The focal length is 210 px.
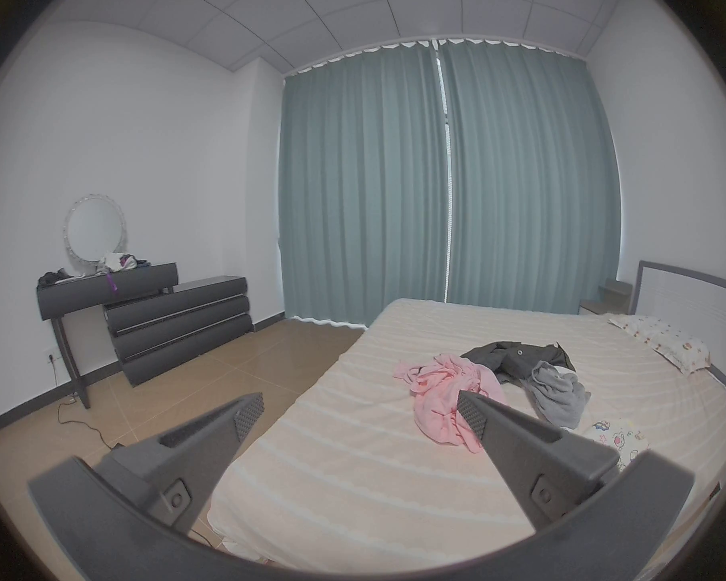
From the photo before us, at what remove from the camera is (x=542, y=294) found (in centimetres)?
138.2

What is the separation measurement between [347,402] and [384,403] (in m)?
0.098

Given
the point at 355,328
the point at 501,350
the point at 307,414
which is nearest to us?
the point at 307,414

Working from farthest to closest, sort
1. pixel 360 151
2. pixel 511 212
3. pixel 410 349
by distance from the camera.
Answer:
pixel 360 151 > pixel 511 212 > pixel 410 349

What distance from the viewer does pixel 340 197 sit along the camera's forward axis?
1.788m

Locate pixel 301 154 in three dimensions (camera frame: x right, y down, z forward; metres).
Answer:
(-0.613, -1.381, 1.826)

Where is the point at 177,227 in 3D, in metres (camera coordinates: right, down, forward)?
(-1.417, -0.484, 1.210)

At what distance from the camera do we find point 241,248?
171.7 centimetres

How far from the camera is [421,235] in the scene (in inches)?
64.09

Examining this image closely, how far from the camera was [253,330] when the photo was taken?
1.859 metres

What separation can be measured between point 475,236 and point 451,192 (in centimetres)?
40.0

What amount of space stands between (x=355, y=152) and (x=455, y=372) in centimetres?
189.3

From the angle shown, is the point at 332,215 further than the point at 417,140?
Yes

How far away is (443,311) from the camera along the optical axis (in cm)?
124.7

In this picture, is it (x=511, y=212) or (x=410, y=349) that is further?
(x=511, y=212)

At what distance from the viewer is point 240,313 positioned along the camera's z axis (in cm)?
174.0

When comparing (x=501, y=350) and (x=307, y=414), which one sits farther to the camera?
(x=501, y=350)

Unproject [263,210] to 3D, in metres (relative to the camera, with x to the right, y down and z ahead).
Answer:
(-0.983, -0.790, 1.849)

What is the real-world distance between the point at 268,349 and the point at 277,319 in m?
0.635

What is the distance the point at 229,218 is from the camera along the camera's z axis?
1617 millimetres

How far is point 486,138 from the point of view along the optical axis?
128.0 cm

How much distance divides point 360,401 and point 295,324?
5.819 ft

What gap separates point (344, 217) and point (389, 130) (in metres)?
0.878
